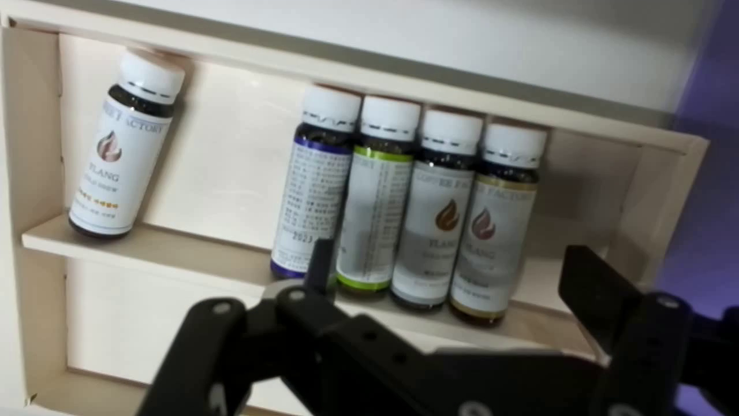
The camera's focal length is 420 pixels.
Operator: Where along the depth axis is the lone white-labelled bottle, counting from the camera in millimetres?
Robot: About 171 mm
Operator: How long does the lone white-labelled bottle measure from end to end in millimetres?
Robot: About 79 mm
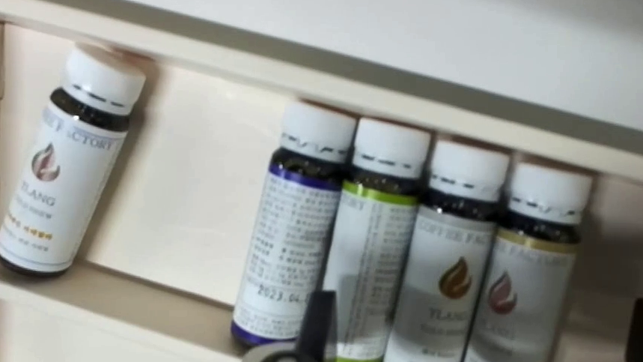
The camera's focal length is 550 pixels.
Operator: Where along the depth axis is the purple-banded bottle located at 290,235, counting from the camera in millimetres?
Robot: About 170 mm
